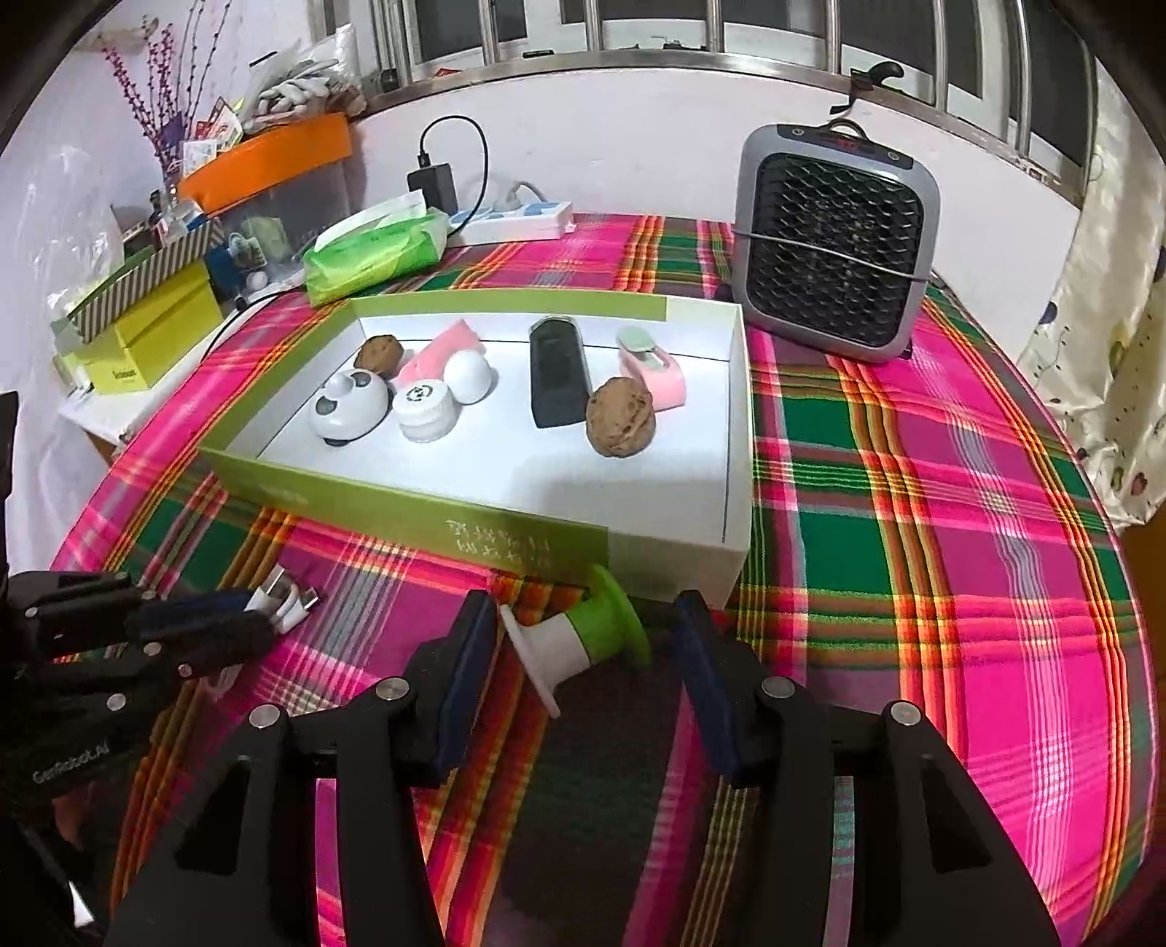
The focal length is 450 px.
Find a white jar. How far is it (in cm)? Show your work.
Position in the image: (423, 409)
Edge pixels: (399, 425), (453, 396)
Size in pixels = sqrt((453 - 399)^2 + (425 - 396)^2) = 61 px
Physical size: about 2.7 cm
Depth = focal length * physical size / size in pixels = 450 * 2.7 / 61 = 19.9 cm
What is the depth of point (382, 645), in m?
0.134
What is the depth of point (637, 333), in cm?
20.6
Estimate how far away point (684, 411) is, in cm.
19.8
